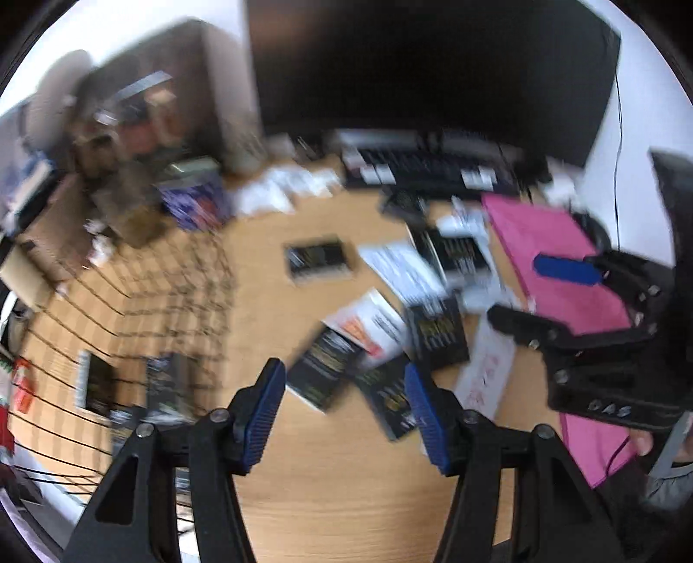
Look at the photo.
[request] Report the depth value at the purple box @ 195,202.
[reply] 287 millimetres
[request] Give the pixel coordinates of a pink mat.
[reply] 543,229
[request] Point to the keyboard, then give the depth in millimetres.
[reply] 433,167, 372 millimetres
